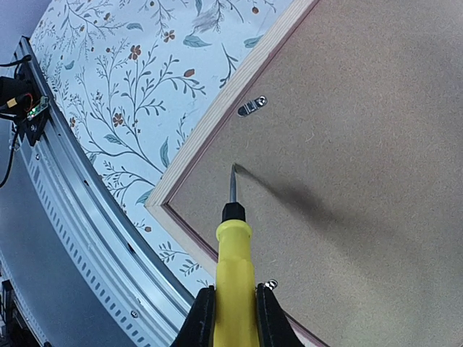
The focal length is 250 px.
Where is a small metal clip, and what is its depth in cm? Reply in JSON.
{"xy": [251, 106], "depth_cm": 18.0}
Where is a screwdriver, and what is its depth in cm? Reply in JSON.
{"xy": [230, 330], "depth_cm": 6.4}
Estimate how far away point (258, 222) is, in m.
0.183
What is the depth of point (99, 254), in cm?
25.9
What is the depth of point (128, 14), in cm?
24.1
